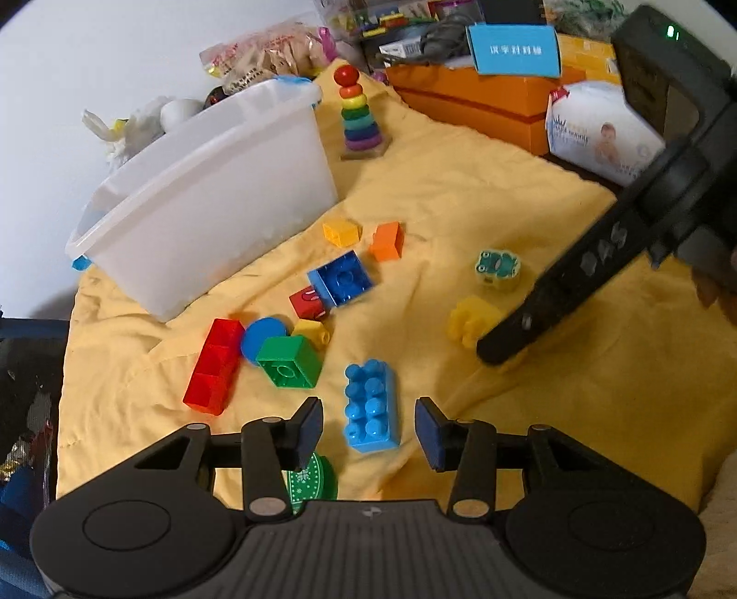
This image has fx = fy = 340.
Between the surface at (484, 126) and the green brick located at (289, 361), the distance is 14 inches.
The camera is separated from the wipes pack located at (599, 134) by 10 inches.
The camera is separated from the frog block located at (496, 268) by 8 inches.
The green brick located at (289, 361) appears at a camera distance of 8 inches.
The real-world distance between the frog block located at (496, 268) and the surface at (263, 128) is approximately 8 inches.
The distance from the camera to the light blue brick located at (371, 406) is 7 inches.
